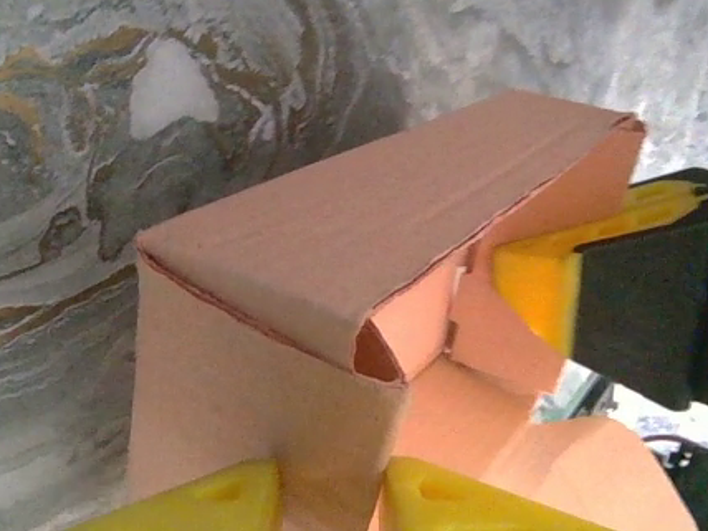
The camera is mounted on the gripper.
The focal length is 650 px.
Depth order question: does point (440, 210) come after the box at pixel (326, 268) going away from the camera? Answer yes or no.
yes

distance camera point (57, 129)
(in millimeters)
Roughly 105 mm from the viewpoint.

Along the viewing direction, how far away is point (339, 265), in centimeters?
Its depth is about 8.8 cm.

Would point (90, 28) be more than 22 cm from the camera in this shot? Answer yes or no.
no

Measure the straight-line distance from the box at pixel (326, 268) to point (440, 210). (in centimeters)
Around 2.9 cm.

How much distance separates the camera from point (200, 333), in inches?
About 3.6 in from the camera.

